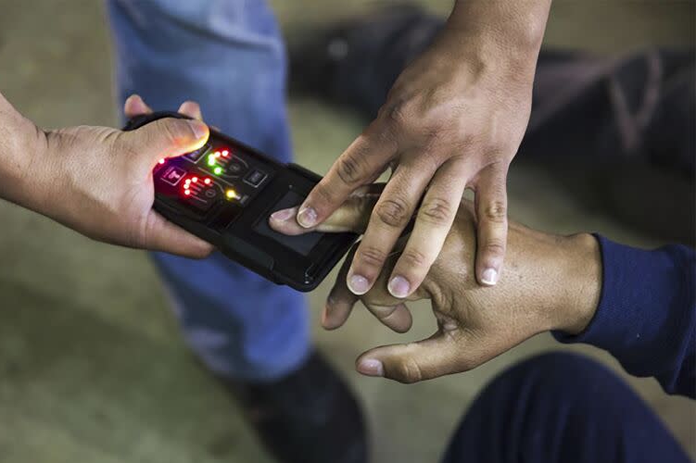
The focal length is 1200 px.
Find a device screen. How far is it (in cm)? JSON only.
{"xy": [288, 240], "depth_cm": 76.2}
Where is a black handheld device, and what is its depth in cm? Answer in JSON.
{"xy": [244, 207], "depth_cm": 77.3}
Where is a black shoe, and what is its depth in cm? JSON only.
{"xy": [310, 424], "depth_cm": 114.8}
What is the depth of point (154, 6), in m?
0.872
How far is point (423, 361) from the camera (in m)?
0.754
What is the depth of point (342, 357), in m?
1.228
